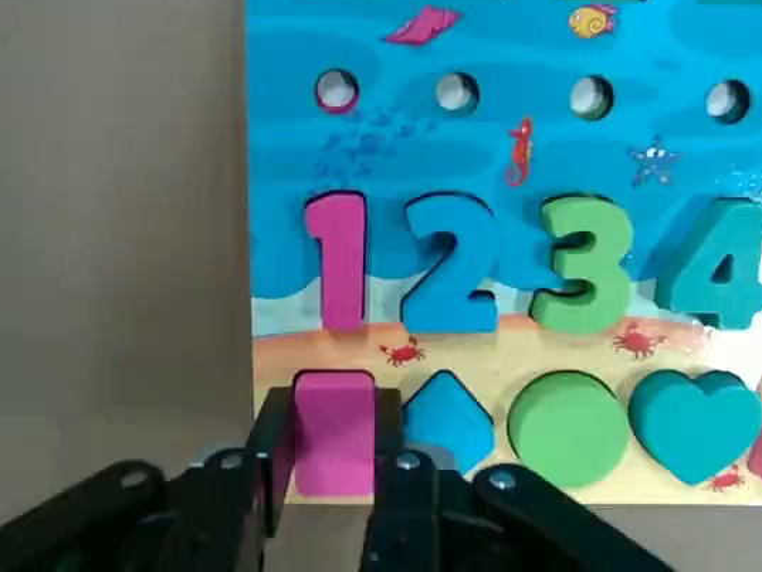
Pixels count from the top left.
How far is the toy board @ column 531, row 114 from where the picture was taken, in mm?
148 mm.
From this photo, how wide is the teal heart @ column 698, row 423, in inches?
1.4 in.
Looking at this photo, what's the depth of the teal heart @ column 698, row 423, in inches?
6.3 in.
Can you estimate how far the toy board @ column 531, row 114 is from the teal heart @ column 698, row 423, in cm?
10.3 cm.
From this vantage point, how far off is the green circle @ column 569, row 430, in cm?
15.9 cm.
